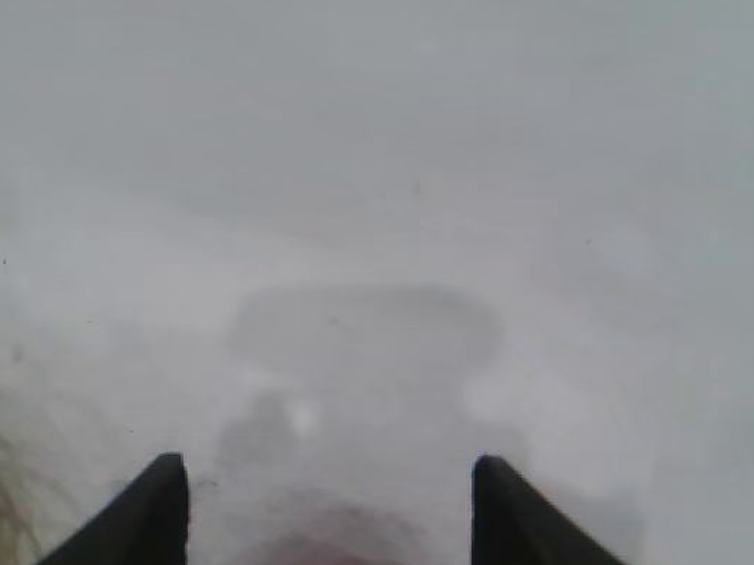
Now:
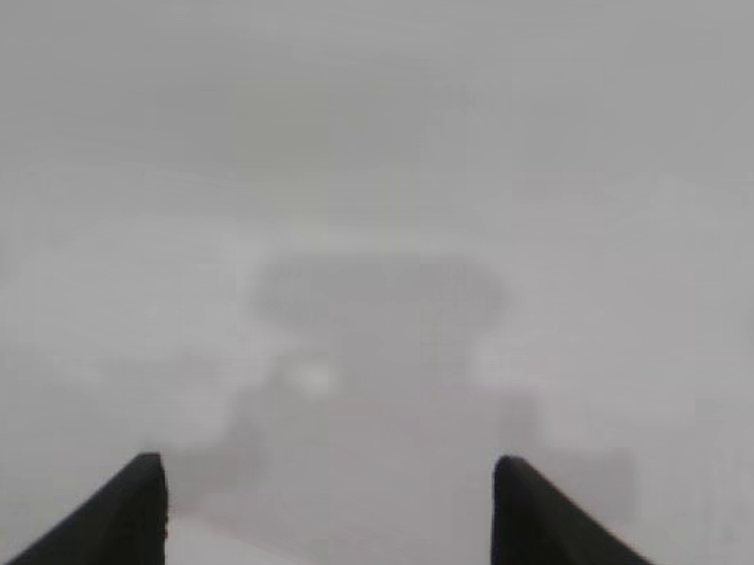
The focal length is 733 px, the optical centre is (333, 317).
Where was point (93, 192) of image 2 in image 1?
[439, 110]
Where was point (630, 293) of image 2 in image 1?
out of view
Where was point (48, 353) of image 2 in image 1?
[364, 279]
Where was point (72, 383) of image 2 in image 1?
[387, 316]
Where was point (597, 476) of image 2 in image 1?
out of view
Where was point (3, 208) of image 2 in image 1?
[335, 112]
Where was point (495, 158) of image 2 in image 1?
out of view
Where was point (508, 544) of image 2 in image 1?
on the gripper
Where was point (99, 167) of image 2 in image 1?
[449, 83]
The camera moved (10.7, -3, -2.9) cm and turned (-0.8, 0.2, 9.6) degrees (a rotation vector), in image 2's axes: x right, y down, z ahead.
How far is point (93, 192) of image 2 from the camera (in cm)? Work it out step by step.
Same point in image 1: (439, 110)
Lens distortion: small
Corrected for the turn = (439, 110) rotated by (0.8, -0.2, -9.6) degrees = (400, 84)
Parallax in x = 400 − 93 = 307 px
Pixels from centre = 400 − 333 = 67 px
Depth = (focal length × move right − pixels from centre × move ahead) ÷ parallax = (733 × 10.7 − 67 × (-2.9)) ÷ 307 = (7843.1 − (-194.3)) ÷ 307 = 8037.4 ÷ 307 = 26.2 cm
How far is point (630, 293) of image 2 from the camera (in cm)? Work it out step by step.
Same point in image 1: out of view, so can't triangulate
Depth ≈ 27.6 cm
